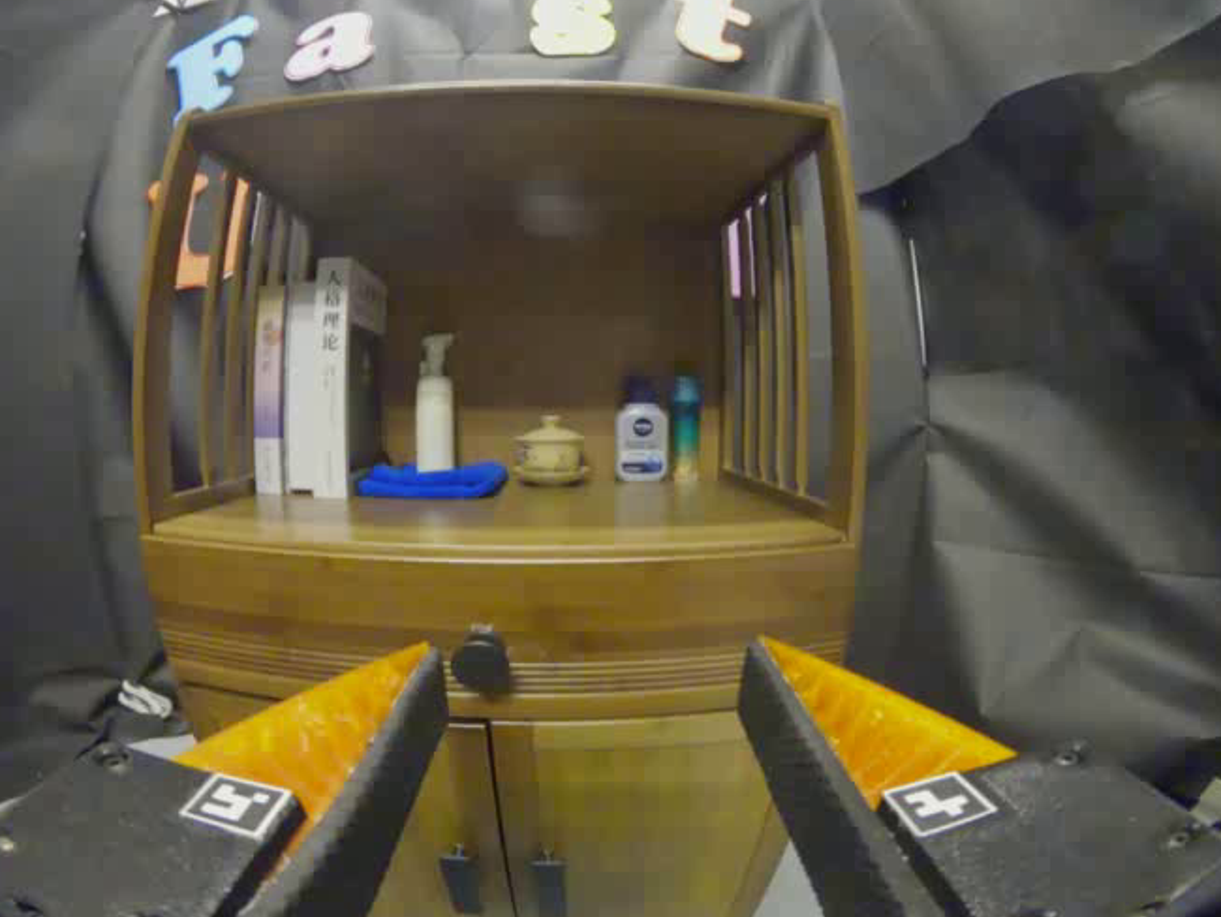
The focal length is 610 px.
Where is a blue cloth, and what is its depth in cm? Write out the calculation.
Position in the image: (397, 483)
Endpoints: (361, 480), (504, 480)
Size in the image = 504 − 361 = 143 px
True size ≈ 14.8 cm
Distance = focal length × true size ÷ size in the image = 610 × 14.8 ÷ 143 = 63.1 cm
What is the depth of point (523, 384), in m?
0.74
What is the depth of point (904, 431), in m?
1.00
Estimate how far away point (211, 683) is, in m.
0.36
